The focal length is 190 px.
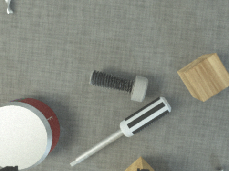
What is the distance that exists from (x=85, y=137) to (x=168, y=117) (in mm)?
115

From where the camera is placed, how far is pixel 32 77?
25.7 centimetres

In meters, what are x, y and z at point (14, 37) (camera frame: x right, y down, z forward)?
(-0.128, -0.061, 0.253)

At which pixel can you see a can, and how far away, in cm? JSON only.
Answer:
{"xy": [20, 133], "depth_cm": 22.8}

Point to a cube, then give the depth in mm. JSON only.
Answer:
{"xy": [205, 76], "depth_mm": 202}

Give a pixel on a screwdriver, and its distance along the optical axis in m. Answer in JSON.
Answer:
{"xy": [130, 126], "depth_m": 0.230}

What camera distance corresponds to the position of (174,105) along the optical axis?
0.811 feet

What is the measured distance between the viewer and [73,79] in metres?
0.253

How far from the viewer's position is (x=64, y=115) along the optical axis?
0.259 meters

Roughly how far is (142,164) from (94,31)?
18.0 cm

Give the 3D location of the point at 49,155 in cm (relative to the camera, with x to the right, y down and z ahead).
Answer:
(-8.8, 9.6, 26.6)

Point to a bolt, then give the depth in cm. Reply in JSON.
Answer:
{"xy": [114, 83], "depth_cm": 22.5}

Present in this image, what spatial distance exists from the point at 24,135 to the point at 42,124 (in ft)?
0.084

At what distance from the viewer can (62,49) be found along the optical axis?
250 mm

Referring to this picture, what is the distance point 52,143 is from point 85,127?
4.6cm

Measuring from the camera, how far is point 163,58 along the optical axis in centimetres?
24.2

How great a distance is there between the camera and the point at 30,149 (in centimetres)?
22.9

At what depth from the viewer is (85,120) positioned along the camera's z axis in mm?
258
